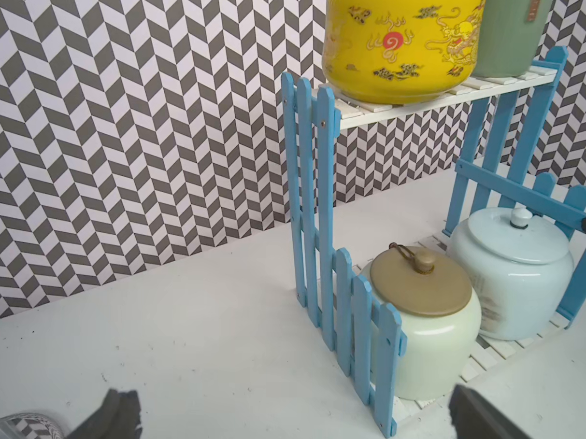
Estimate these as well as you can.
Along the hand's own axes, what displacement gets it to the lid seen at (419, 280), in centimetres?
14.7cm right / 12.1cm down / 20.5cm forward

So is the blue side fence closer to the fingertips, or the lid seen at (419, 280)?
the blue side fence

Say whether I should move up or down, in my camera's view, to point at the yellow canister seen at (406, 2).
up

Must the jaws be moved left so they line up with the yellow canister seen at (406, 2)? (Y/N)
N

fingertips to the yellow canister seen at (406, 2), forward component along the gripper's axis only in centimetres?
20.0cm

